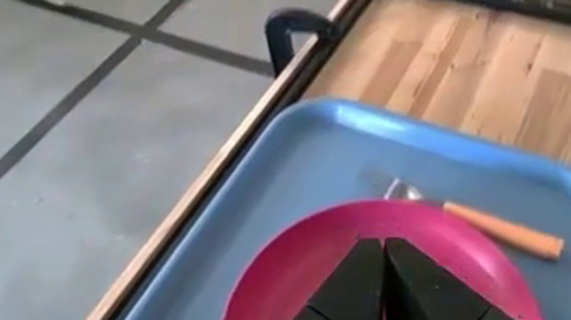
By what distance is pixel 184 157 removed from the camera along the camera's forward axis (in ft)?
5.844

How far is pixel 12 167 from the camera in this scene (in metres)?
1.887

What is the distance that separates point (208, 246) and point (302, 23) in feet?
1.017

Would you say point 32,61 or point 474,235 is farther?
point 32,61

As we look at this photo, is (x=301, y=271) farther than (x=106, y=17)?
No

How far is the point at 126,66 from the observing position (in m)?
2.161

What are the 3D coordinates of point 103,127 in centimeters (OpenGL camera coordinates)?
(-63.2, 11.2, -194.2)

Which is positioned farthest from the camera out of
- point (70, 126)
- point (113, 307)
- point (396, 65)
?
point (70, 126)

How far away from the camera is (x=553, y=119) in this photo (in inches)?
21.92

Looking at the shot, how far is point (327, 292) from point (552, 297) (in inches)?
16.86

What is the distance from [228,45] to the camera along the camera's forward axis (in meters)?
2.157

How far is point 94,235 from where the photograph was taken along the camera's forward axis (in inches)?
64.16

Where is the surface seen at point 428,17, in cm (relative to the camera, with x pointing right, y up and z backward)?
(19.1, 19.0, -70.0)

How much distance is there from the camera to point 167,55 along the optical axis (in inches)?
85.44

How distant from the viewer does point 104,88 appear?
6.865ft

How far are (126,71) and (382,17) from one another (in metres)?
1.618

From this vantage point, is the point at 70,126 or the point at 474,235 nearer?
the point at 474,235

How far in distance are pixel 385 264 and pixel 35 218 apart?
181.1 centimetres

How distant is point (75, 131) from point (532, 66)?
169.4 centimetres

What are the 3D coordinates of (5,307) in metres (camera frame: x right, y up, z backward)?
(-0.759, -0.404, -1.521)

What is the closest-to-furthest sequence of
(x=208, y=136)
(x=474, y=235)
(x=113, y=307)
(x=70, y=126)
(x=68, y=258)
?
(x=474, y=235) < (x=113, y=307) < (x=68, y=258) < (x=208, y=136) < (x=70, y=126)

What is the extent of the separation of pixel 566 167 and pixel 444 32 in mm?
263

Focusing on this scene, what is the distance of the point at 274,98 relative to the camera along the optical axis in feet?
2.053
